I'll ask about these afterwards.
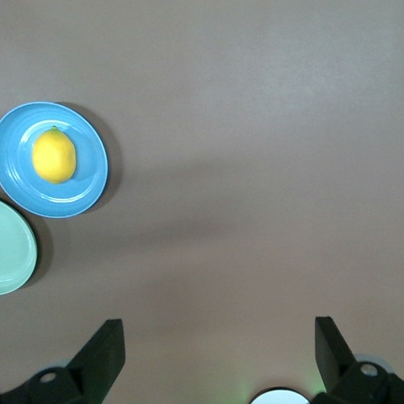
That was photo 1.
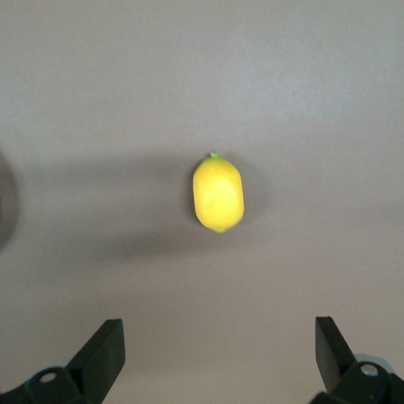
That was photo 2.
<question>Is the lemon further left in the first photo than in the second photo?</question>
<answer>Yes.</answer>
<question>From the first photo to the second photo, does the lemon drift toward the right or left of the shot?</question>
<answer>Right.</answer>
